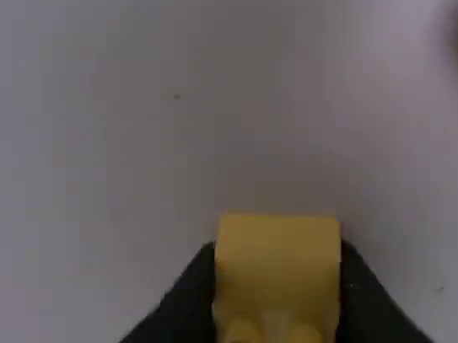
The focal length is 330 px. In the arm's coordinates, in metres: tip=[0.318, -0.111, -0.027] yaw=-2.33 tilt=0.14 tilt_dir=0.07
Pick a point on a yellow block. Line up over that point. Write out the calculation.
Yellow block: at (277, 255)
Going straight down, the gripper lands at: (277, 263)
Offset right in the picture ≈ 0.001 m
Offset up in the picture ≈ 0.013 m
Picture right, in the arm's axes = (cos(yaw), sin(yaw)) = (cos(-2.33), sin(-2.33)) = (-0.688, -0.725)
Picture up, in the arm's axes = (-sin(yaw), cos(yaw)) = (0.725, -0.688)
Move = offset right × picture right + offset up × picture up = 0.001 × (-0.688, -0.725) + 0.013 × (0.725, -0.688) = (0.009, -0.010) m
New position = tip + move = (0.318, -0.111) + (0.009, -0.010) = (0.327, -0.121) m
Length of the move = √(0.009² + (-0.010)²) = 0.013 m
Lined up before the move (within 0.02 m)? 0.013 < 0.02, so yes
